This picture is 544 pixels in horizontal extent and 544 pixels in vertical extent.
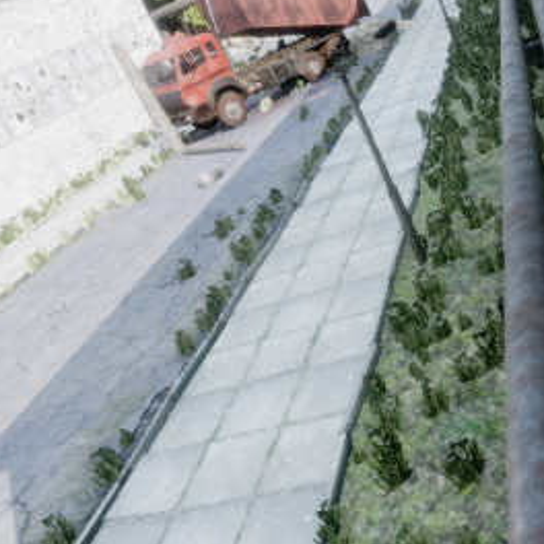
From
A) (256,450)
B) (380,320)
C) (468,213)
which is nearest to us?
(256,450)

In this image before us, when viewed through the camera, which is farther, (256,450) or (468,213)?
(468,213)

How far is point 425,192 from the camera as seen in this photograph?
1236 centimetres

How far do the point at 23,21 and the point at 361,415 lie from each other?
27.0 m

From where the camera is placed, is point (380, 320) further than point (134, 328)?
No

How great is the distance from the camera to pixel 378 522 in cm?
649

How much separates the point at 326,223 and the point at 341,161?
11.6 ft

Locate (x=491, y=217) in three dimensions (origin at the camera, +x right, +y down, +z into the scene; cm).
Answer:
(358, -88, 1028)

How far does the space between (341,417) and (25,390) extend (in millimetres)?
7127

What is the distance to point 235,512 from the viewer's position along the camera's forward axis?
7.65 m

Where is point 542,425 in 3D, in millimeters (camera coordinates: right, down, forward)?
(1936, 1084, 4621)

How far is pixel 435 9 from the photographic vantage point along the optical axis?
31.9m

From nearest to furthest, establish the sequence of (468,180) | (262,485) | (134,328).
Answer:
(262,485) < (468,180) < (134,328)

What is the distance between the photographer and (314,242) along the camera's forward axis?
12.8 metres

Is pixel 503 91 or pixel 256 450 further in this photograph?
pixel 503 91

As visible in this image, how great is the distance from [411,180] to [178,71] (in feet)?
45.8

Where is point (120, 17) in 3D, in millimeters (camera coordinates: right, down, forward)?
(-7646, -13336, 34881)

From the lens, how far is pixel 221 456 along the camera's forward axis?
339 inches

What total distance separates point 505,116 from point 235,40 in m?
53.2

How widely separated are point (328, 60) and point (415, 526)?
24.7 meters

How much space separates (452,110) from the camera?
50.1 ft

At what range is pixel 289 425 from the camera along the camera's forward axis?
842cm

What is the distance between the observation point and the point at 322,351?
9.43 metres
